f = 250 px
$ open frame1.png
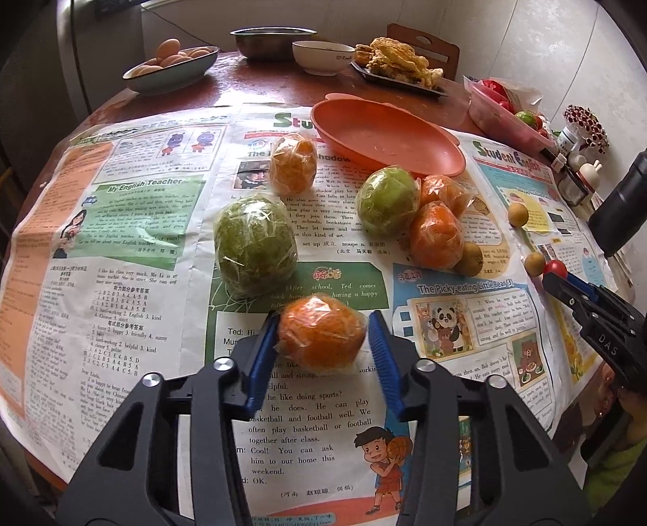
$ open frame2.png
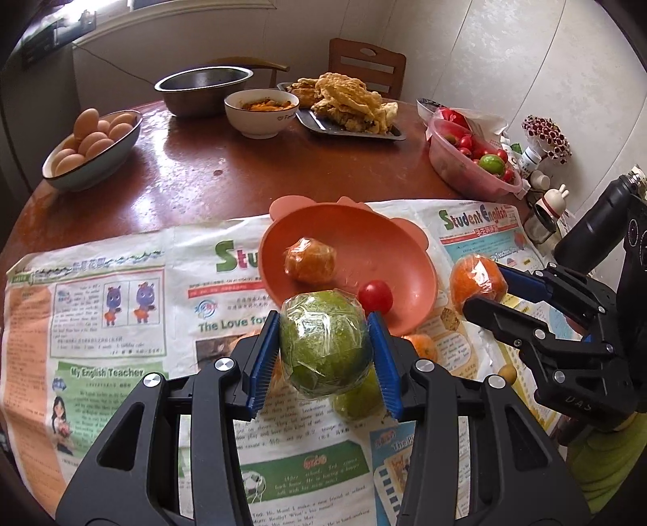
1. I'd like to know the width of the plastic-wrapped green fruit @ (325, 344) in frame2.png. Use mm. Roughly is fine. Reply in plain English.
The plastic-wrapped green fruit @ (325, 344) in frame2.png measures 39 mm across.
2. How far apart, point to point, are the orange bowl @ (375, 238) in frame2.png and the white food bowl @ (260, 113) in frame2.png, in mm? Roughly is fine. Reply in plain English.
The distance from the orange bowl @ (375, 238) in frame2.png to the white food bowl @ (260, 113) in frame2.png is 223 mm.
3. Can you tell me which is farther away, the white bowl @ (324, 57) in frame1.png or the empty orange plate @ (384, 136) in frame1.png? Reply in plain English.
Ranking the white bowl @ (324, 57) in frame1.png and the empty orange plate @ (384, 136) in frame1.png by depth, the farther comes out as the white bowl.
